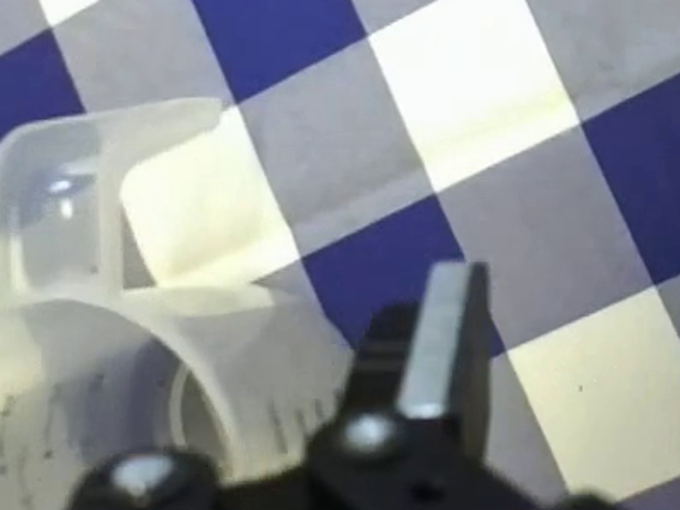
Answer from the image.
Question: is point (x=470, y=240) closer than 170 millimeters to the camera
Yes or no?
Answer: no

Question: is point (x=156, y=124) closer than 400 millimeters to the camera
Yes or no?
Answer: yes

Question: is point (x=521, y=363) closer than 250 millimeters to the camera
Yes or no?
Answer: no

